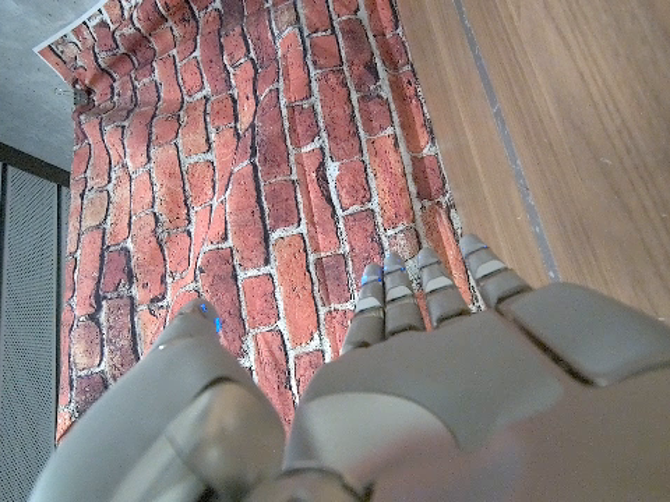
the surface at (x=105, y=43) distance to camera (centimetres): 86.9
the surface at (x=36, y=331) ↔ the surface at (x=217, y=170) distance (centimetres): 104.7
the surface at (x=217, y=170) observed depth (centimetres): 70.3
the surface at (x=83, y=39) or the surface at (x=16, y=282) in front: surface at (x=83, y=39)
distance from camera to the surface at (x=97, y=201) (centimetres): 76.3
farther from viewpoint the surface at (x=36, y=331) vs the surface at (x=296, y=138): surface at (x=36, y=331)
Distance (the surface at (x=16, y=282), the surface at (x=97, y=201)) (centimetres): 73.8
